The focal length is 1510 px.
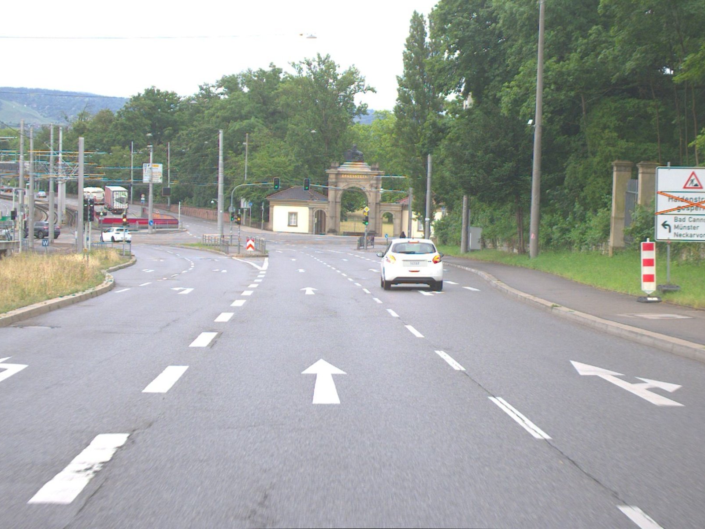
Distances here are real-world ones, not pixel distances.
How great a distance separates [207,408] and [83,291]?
2293 centimetres

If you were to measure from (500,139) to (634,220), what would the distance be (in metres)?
19.0

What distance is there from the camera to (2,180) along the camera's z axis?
78818 mm

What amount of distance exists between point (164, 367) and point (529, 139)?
62789 mm

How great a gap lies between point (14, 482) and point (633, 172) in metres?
51.9

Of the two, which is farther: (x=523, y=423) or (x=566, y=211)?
(x=566, y=211)

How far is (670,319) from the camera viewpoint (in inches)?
1046

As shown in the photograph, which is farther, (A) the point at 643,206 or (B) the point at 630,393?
(A) the point at 643,206

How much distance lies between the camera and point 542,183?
7789cm

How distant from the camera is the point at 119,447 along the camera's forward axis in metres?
11.0

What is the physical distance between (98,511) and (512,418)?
543 centimetres

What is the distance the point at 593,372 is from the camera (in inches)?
687

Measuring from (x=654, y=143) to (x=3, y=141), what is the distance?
30.4 metres

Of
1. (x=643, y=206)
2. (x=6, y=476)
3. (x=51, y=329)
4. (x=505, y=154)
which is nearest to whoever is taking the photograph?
(x=6, y=476)

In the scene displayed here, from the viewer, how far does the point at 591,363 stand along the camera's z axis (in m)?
18.8

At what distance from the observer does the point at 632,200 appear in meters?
59.5

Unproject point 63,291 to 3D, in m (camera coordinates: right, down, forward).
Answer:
(-6.71, 0.61, 35.03)

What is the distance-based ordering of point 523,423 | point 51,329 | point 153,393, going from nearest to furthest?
1. point 523,423
2. point 153,393
3. point 51,329

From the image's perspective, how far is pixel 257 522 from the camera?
319 inches

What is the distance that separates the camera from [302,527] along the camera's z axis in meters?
7.95

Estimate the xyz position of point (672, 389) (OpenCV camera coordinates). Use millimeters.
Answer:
(3316, 1285, 15646)

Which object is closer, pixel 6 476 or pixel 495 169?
pixel 6 476

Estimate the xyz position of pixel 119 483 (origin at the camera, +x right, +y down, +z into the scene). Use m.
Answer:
(-1.44, 1.35, 9.36)
